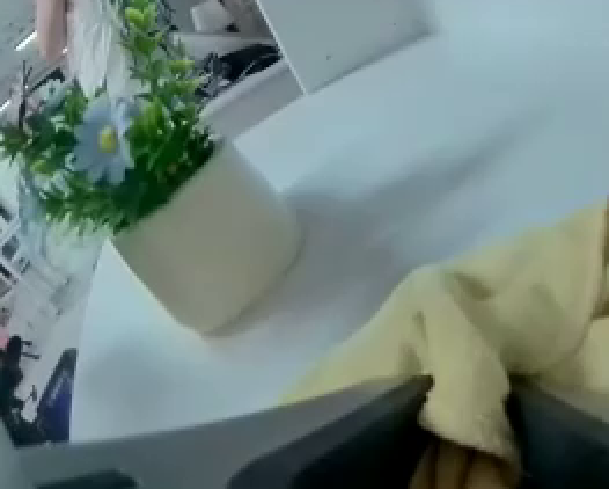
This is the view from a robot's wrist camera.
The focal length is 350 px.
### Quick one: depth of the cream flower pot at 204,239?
20.6 cm

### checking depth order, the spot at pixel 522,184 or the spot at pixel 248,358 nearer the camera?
The spot at pixel 522,184

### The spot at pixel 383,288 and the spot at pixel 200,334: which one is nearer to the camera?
The spot at pixel 383,288

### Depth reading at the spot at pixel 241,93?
104.2 cm

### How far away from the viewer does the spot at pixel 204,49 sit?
133.7 cm

